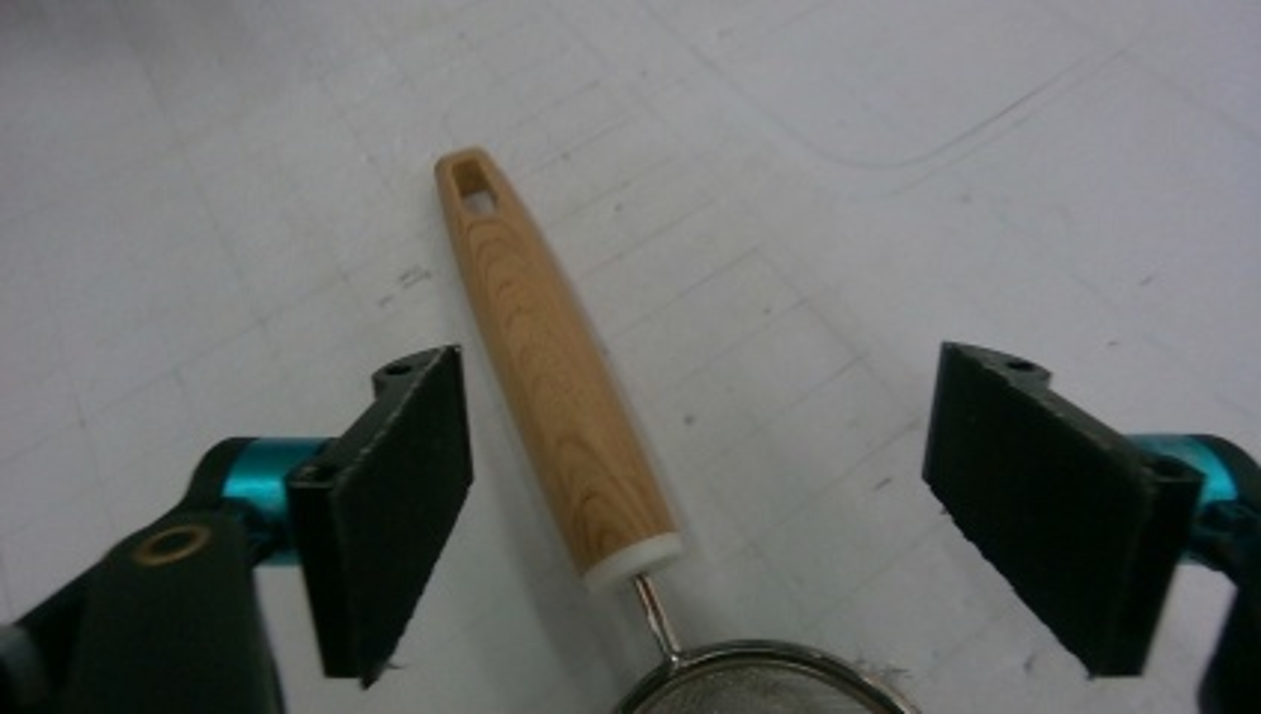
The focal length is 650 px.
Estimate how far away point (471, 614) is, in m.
0.136
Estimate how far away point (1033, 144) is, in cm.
18.0
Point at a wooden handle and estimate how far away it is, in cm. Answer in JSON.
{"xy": [593, 471], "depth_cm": 12.6}
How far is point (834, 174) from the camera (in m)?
0.180
